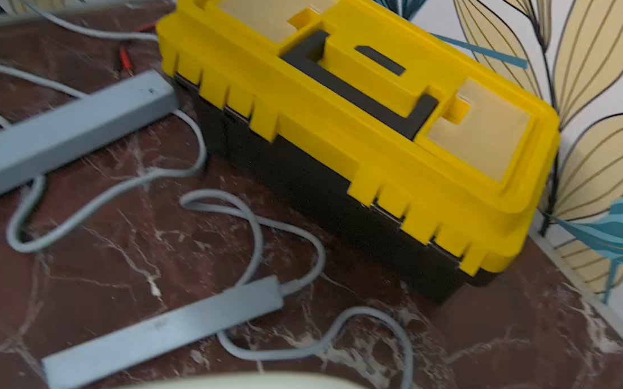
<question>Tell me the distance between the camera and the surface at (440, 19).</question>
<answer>515 mm</answer>
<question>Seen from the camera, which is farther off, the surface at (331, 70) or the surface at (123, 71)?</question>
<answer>the surface at (123, 71)</answer>
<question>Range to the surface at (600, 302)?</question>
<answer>422 mm</answer>
